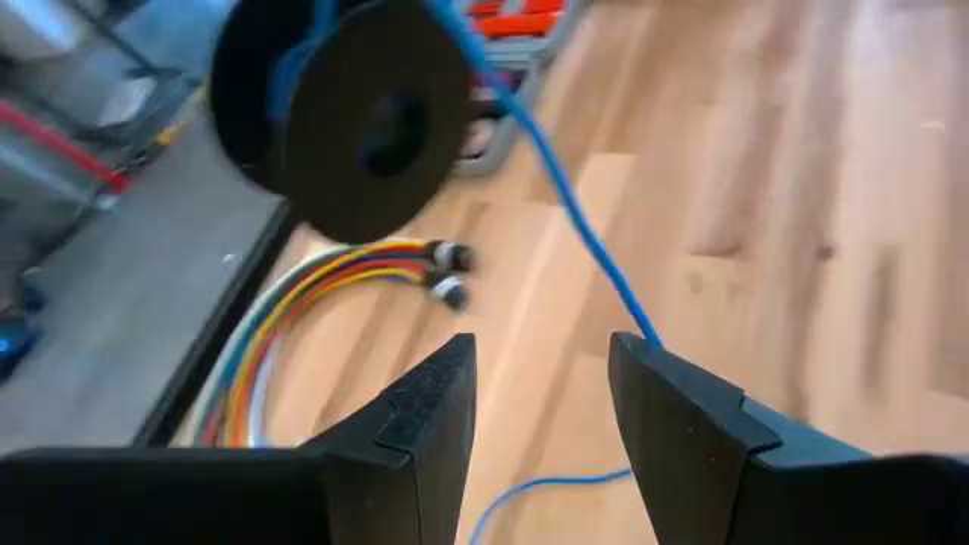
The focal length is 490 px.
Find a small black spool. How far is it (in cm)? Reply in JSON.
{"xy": [358, 156], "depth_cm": 12.4}
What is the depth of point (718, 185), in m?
0.333
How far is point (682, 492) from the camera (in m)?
0.072
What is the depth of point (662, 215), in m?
0.340
